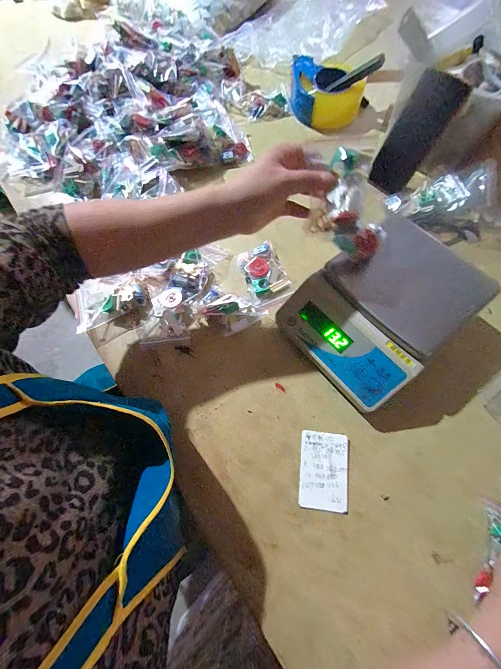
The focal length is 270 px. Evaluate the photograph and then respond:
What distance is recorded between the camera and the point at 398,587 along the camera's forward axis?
300 millimetres

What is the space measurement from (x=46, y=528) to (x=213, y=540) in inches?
8.95

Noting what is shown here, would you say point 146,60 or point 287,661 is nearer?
point 287,661

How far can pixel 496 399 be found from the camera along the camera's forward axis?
0.36m

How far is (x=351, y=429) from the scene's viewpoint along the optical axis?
36.2 cm

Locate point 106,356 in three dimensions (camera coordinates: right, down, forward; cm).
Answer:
(-22.6, 3.4, 42.2)

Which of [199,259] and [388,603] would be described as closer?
[388,603]

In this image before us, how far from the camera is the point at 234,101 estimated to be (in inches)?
24.37

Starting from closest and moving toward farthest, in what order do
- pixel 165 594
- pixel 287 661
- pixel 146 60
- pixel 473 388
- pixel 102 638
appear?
pixel 102 638 < pixel 165 594 < pixel 287 661 < pixel 473 388 < pixel 146 60

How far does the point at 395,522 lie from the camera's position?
12.76 inches

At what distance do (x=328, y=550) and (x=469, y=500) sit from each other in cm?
18.1

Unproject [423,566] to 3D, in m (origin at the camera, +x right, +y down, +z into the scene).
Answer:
(0.196, 0.262, 0.304)

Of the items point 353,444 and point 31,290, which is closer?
point 31,290

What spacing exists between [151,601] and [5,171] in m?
0.79

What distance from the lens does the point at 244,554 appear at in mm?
329

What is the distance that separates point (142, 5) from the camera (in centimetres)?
75.4

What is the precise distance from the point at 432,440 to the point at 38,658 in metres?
0.41

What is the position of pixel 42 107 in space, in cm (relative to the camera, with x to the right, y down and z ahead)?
(-45.2, -49.4, 58.3)

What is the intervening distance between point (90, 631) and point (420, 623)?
1.037 feet

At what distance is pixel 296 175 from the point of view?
0.29 meters

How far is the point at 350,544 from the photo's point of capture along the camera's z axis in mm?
323

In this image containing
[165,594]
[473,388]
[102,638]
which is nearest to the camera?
[102,638]

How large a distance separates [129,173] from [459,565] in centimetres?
75.9
